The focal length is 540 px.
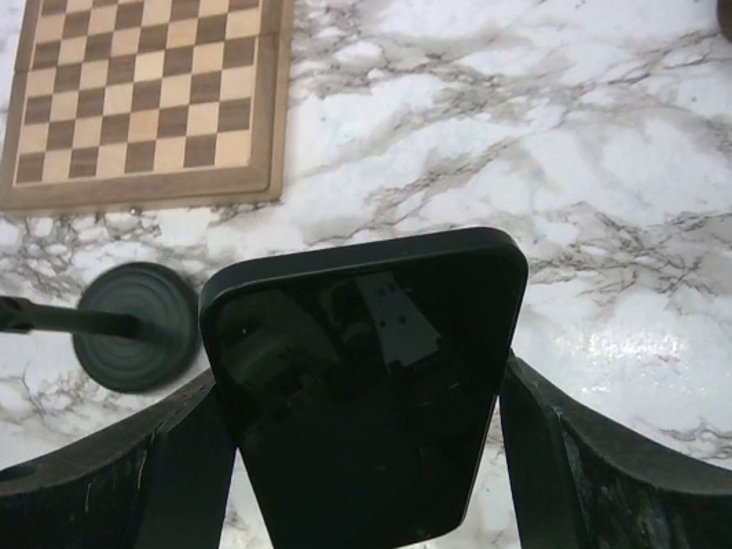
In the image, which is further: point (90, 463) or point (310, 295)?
point (310, 295)

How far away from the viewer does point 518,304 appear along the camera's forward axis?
12.6 cm

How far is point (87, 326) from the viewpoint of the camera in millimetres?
391

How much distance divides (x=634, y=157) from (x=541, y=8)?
15.0 cm

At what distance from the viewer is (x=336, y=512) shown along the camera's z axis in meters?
0.165

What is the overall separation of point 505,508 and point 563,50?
35.7cm

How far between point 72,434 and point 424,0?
0.495 metres

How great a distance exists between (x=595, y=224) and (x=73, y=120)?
0.480m

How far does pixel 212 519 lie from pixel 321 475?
4.0cm

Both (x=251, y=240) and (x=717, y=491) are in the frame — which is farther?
(x=251, y=240)

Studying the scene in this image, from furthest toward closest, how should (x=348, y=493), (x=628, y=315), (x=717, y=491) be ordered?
1. (x=628, y=315)
2. (x=348, y=493)
3. (x=717, y=491)

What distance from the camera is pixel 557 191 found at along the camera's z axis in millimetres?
408

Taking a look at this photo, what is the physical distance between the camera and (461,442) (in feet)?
0.511

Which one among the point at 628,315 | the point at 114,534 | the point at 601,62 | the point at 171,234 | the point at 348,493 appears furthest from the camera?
the point at 171,234

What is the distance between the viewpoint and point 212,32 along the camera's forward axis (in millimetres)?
504

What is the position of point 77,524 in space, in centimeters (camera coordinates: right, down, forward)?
(-3.7, 3.2, 7.0)

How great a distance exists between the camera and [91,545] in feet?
0.237

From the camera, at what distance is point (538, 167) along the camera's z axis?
1.368 feet

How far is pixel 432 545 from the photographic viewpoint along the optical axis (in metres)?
0.381

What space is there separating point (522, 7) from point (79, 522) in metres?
0.487

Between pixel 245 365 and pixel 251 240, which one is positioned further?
pixel 251 240

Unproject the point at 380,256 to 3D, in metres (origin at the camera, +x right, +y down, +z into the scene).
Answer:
(0.003, -0.004, 0.113)

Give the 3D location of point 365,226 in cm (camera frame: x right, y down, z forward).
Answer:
(0.0, -3.9, 44.9)
